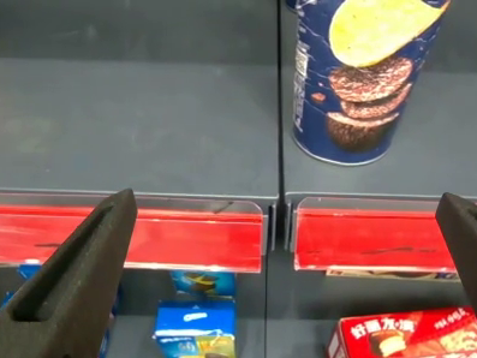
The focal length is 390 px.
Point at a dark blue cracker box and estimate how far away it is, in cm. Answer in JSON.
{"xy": [195, 332], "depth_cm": 47.5}
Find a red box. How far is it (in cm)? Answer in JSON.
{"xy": [389, 347], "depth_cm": 49.2}
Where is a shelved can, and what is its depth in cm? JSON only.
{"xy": [365, 37], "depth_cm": 19.8}
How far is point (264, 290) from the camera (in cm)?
64.5
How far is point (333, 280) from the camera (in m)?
0.649
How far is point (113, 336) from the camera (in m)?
0.577
